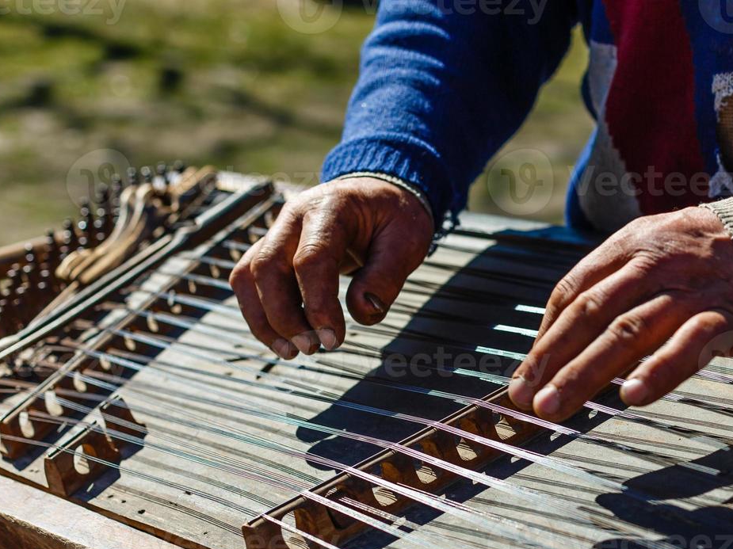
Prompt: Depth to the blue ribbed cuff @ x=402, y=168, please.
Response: 117.8 centimetres.

